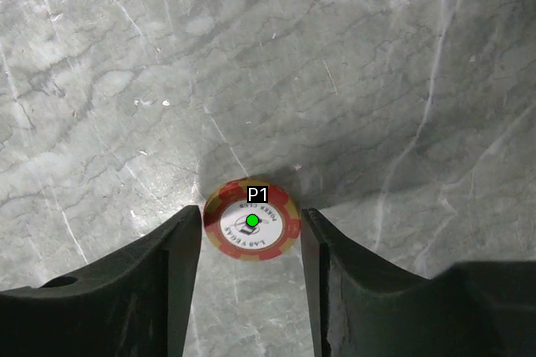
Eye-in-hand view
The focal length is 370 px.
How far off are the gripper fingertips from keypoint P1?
0.003 meters
